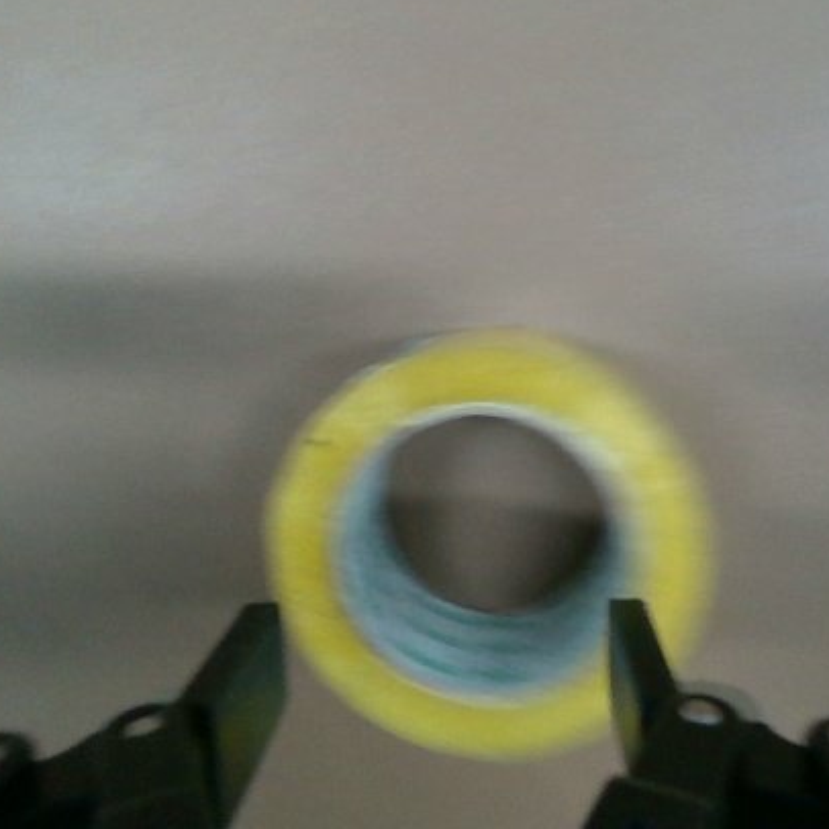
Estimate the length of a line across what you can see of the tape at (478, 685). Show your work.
Actual size ≈ 11.0 cm
Edges: (331, 684), (642, 404)
Apparent size = √((642 − 331)² + (684 − 404)²) = 418 px
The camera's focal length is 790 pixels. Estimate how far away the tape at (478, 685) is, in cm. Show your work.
Depth = focal length × actual size ÷ apparent size = 790 × 11.0 ÷ 418 = 20.8 cm
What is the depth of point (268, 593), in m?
0.238
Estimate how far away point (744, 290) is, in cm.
22.6
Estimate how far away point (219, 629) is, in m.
0.240
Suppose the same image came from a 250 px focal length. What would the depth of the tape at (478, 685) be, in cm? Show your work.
Depth = focal length × actual size ÷ apparent size = 250 × 11.0 ÷ 418 = 6.6 cm
